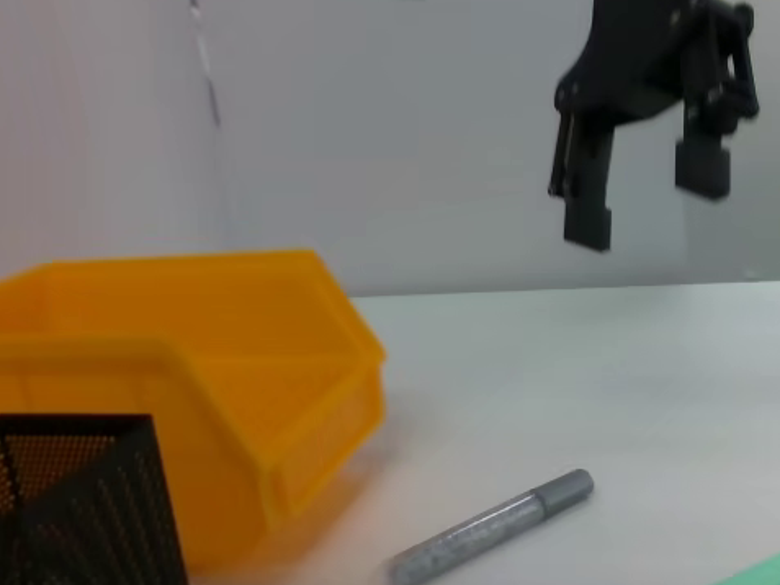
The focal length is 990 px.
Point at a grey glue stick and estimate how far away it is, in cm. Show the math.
Location: (493, 533)
Endpoints: (381, 584), (592, 479)
Apparent size = √((592 − 381)² + (584 − 479)²) = 236 px
Actual size ≈ 11.2 cm
Depth = focal length × actual size ÷ apparent size = 990 × 11.2 ÷ 236 = 47.0 cm
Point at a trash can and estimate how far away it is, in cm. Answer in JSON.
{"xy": [141, 352], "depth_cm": 41.8}
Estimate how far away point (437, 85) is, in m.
0.82
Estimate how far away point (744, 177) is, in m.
2.38
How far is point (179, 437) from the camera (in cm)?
42.7
